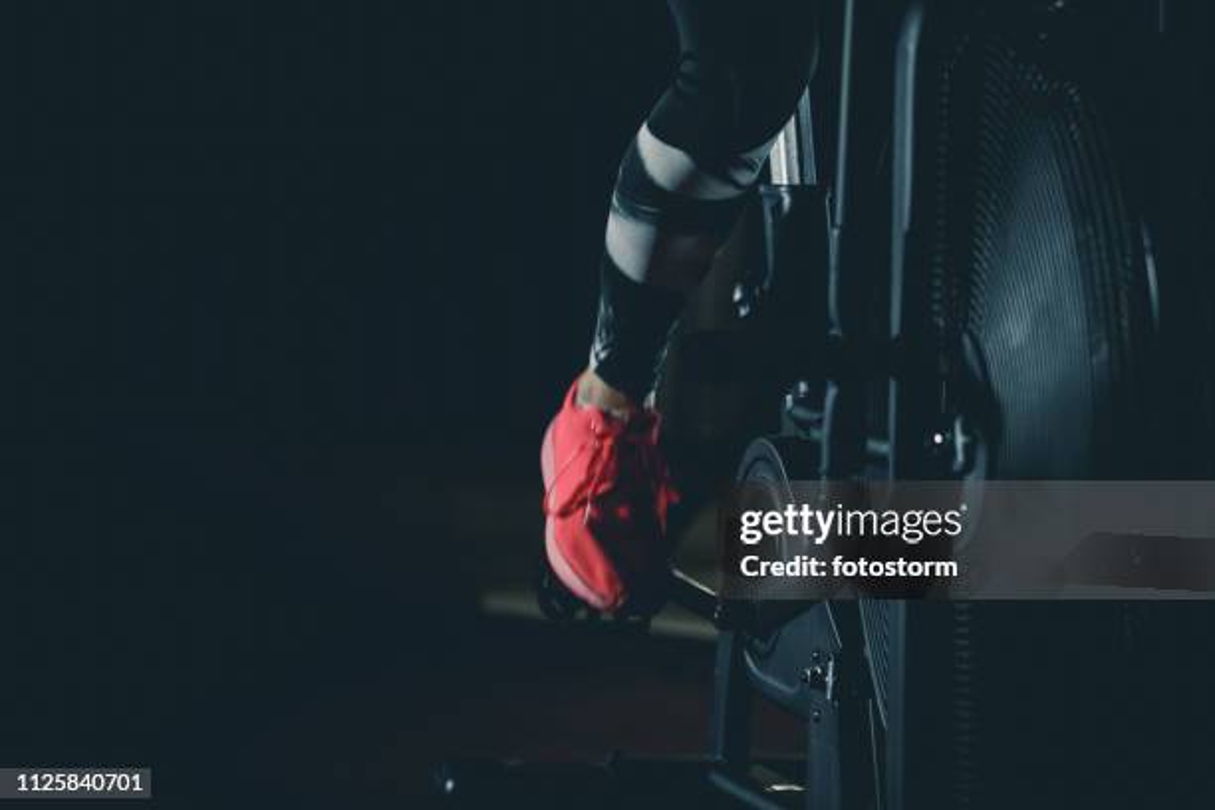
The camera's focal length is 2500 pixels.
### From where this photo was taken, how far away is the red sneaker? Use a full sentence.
The range from the camera to the red sneaker is 2.43m.

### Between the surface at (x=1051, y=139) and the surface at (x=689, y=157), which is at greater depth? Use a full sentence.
Comparing the surface at (x=1051, y=139) with the surface at (x=689, y=157), the object at greater depth is the surface at (x=689, y=157).

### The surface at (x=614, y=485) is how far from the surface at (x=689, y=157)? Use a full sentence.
A string stretched from the surface at (x=689, y=157) to the surface at (x=614, y=485) would measure 0.32m.

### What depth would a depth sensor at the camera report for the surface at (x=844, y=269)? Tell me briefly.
The depth of the surface at (x=844, y=269) is 2.15m.

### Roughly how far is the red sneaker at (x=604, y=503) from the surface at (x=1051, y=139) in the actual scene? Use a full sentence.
Going straight from the red sneaker at (x=604, y=503) to the surface at (x=1051, y=139) covers 0.61m.

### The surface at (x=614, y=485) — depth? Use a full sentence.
As far as I can tell, the surface at (x=614, y=485) is 2.43m from the camera.

